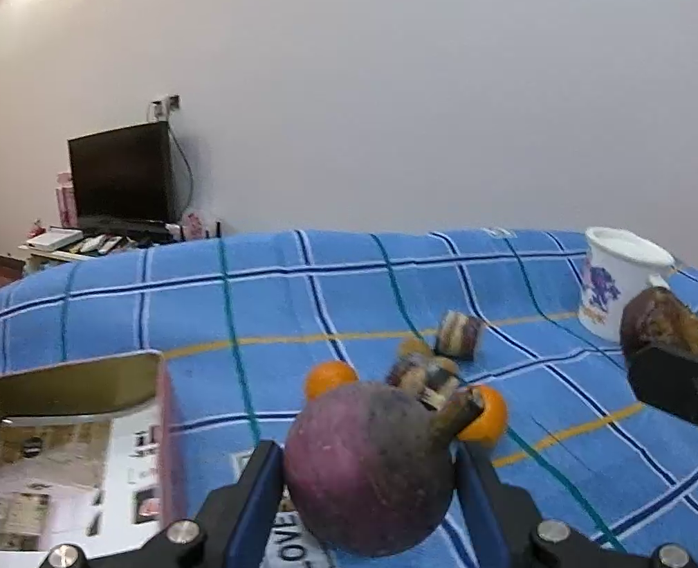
[INFO] far object the round purple fruit near (371,469) vs the dark television near (122,171): The dark television.
[INFO] more distant of point (366,214) / the blue plaid cloth near (589,424): Point (366,214).
[INFO] depth at point (44,188): 219.9 cm.
[INFO] distance between the blue plaid cloth near (589,424) and the round purple fruit near (371,469): 22.7 cm.
[INFO] farther from camera (point (602,378) vs point (81,92)): Point (81,92).
[INFO] point (188,546) distance from lens: 6.6 cm.
